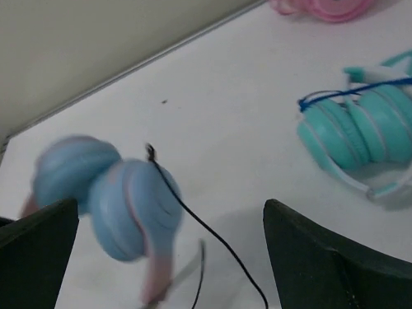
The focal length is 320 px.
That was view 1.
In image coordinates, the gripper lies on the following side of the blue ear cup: right.
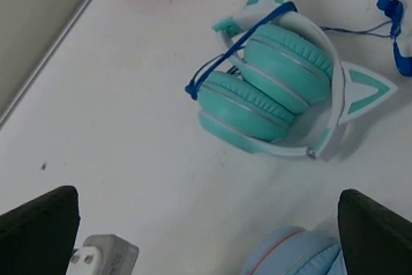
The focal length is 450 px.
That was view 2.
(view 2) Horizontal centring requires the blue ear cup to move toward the left.
